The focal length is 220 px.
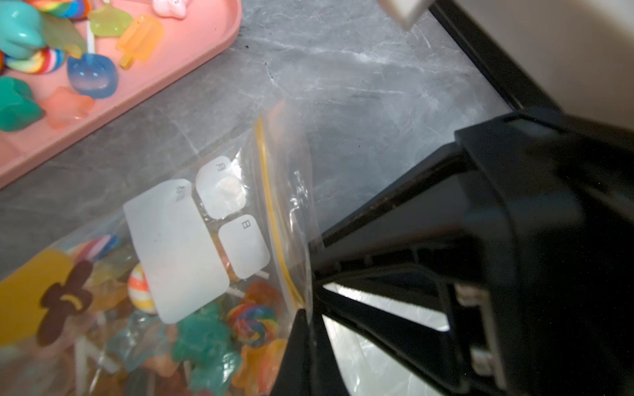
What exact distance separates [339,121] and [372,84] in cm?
4.8

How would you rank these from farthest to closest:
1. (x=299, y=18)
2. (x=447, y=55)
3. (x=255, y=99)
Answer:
(x=447, y=55), (x=299, y=18), (x=255, y=99)

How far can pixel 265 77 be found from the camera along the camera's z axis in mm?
154

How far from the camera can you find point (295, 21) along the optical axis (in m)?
0.171

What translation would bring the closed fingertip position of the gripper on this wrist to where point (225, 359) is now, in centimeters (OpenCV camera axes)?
(-3.8, 1.9, 0.4)

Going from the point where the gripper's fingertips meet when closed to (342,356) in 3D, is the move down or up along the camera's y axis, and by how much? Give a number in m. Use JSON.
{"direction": "down", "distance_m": 0.039}

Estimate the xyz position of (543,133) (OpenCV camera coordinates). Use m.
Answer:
(0.069, -0.017, 0.066)

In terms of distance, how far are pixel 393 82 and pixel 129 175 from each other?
0.646 feet

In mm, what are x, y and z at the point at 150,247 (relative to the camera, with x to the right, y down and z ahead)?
(-71, 22, 99)

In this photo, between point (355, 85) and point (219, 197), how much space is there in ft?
0.430

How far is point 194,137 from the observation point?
13.1 centimetres

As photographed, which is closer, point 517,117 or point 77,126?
point 517,117

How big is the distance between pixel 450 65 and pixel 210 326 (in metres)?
0.274

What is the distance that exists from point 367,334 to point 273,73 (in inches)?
6.17

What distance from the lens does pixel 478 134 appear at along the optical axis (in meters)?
0.079

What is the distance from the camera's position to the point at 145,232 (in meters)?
0.101

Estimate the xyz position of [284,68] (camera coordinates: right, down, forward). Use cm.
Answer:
(-1.8, -8.5, 16.0)

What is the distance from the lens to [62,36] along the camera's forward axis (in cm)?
11.3

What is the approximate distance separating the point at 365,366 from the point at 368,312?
62 mm

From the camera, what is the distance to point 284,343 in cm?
10.8

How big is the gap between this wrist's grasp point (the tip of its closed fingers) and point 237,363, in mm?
40

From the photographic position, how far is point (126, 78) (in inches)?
4.90

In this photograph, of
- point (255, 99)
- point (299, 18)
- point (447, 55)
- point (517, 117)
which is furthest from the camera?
point (447, 55)

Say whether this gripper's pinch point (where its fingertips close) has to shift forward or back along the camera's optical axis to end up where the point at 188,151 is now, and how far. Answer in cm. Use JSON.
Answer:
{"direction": "forward", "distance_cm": 3.3}

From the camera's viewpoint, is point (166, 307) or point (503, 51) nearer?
point (166, 307)

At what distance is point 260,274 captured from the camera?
0.114m

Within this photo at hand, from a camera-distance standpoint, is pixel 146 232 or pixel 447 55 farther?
pixel 447 55
